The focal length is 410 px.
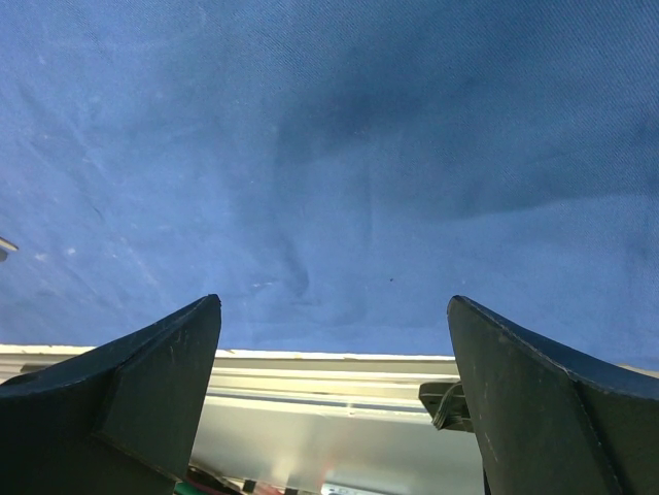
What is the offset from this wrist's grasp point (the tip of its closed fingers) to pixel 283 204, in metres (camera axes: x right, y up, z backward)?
(-0.024, 0.041, -0.040)

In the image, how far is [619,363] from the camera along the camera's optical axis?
203mm

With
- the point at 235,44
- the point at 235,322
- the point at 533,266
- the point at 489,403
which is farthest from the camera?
the point at 235,322

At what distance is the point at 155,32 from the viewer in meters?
0.135

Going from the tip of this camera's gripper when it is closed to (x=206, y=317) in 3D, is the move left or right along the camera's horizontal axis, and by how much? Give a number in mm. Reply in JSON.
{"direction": "left", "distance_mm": 42}

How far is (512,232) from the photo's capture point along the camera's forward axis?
0.558 ft

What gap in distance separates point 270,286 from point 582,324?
17.1 cm

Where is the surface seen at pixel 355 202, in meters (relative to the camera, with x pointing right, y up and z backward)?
(0.008, 0.023, -0.179)

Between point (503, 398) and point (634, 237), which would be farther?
point (634, 237)

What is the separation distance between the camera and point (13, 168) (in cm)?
21.3

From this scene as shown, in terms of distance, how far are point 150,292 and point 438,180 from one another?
0.766 ft

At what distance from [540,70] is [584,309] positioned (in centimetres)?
12.1

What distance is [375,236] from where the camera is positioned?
0.193 metres

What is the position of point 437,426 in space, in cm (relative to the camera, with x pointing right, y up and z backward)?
(8.5, -14.8, -34.6)

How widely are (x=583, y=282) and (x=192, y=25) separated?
185 millimetres

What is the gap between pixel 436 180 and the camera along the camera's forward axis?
0.524 feet

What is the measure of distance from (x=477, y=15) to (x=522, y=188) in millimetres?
66

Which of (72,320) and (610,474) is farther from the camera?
(72,320)

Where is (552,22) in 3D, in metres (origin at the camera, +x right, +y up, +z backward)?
(0.058, 0.063, -0.108)

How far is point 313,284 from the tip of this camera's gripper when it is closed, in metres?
0.088

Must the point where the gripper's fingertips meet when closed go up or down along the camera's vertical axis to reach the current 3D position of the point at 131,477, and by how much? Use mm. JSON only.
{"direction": "down", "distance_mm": 30}

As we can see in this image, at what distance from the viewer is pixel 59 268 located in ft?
1.007

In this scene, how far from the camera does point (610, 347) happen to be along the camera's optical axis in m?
0.200

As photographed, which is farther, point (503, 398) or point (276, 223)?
point (276, 223)

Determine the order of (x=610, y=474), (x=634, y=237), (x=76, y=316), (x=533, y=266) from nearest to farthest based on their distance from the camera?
(x=610, y=474), (x=634, y=237), (x=533, y=266), (x=76, y=316)

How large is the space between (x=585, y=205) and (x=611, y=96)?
4.4 centimetres

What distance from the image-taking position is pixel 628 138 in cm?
12.7
